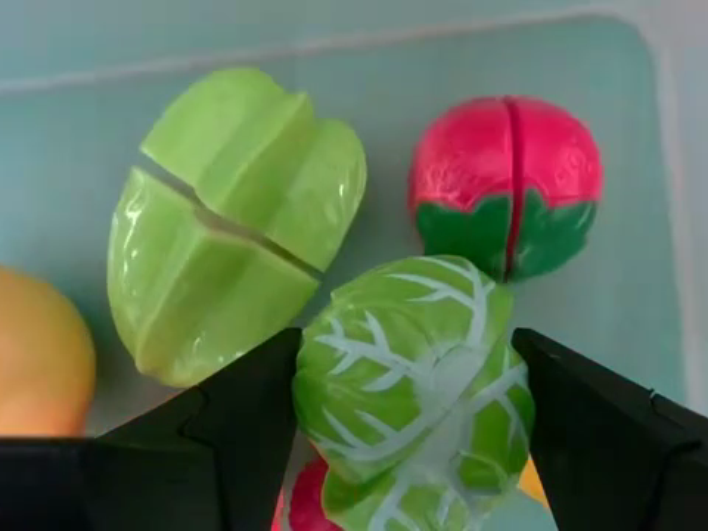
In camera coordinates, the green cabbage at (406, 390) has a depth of 7.4cm.
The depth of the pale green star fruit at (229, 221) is 9.6cm.
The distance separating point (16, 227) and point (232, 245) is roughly 8.2cm.
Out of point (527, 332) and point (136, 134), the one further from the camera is point (136, 134).
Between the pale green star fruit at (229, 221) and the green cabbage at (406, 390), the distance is 4.9cm.
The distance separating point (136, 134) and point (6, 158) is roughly 3.8cm.
